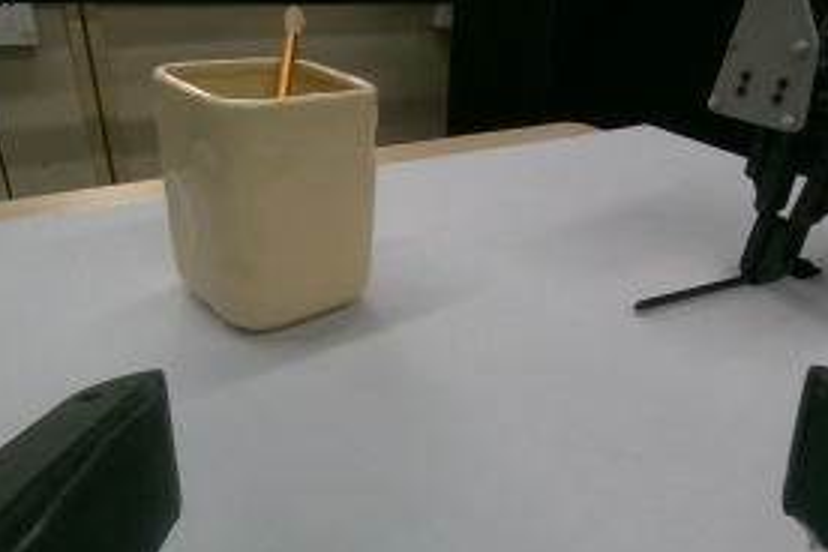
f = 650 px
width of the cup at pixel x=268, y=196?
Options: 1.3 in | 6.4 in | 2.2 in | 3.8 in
3.8 in

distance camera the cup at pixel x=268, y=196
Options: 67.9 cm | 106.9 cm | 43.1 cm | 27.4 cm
27.4 cm

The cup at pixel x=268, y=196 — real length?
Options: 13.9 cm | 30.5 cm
13.9 cm

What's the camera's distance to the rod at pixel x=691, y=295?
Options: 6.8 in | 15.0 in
15.0 in

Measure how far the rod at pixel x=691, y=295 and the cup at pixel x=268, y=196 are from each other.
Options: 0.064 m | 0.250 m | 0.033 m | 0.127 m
0.250 m

